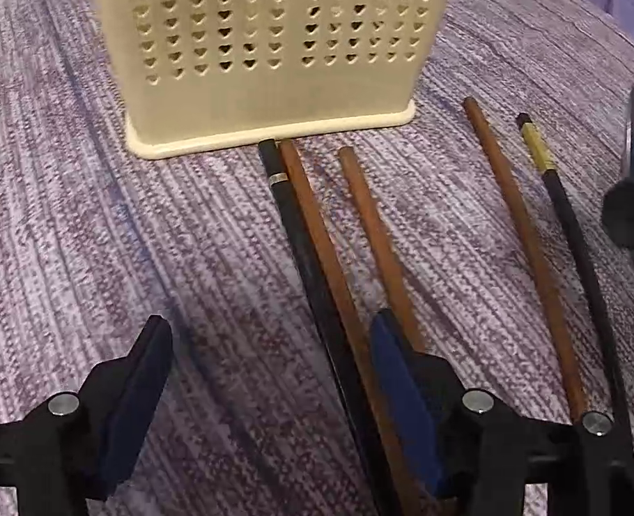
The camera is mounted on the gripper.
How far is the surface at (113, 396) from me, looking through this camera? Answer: 3.2 inches.
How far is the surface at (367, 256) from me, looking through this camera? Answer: 6.0 inches.
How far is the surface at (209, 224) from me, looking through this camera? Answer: 5.9 inches.
